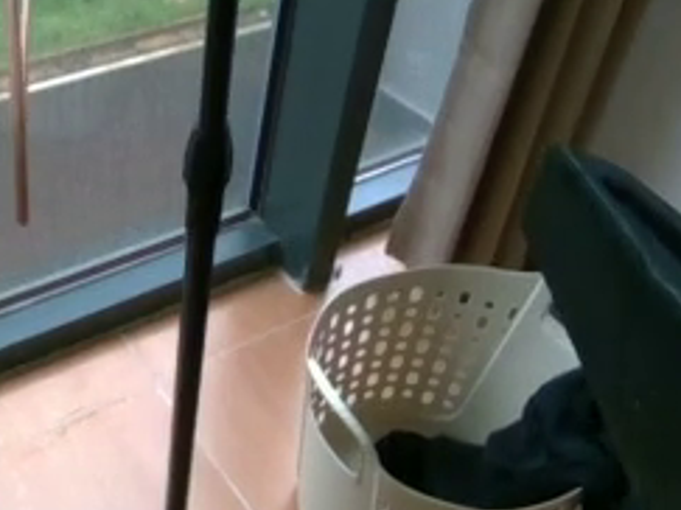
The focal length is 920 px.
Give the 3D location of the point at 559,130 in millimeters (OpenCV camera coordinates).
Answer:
(334, -201, 1559)

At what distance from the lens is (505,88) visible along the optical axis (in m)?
1.445

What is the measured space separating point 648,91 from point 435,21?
358mm

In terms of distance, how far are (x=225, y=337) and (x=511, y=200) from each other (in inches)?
20.69

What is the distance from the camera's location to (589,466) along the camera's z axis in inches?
45.41

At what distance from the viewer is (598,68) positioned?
59.89 inches

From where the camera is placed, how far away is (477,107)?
4.842 feet

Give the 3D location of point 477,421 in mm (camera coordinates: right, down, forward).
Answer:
(190, 243, 1432)

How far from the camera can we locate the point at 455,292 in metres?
1.352

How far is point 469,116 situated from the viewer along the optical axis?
1.486 m

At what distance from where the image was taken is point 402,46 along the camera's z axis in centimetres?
163.8

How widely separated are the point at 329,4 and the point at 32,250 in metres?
0.606

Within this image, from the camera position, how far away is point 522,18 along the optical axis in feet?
4.524

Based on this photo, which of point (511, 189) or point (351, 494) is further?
point (511, 189)

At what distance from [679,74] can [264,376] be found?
0.810m

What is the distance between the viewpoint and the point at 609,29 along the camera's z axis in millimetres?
1473

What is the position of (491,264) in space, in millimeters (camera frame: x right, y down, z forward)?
(253, 15, 1711)

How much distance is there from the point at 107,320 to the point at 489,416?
0.611 meters

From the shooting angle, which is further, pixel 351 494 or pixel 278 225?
pixel 278 225

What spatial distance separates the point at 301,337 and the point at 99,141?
0.496 meters
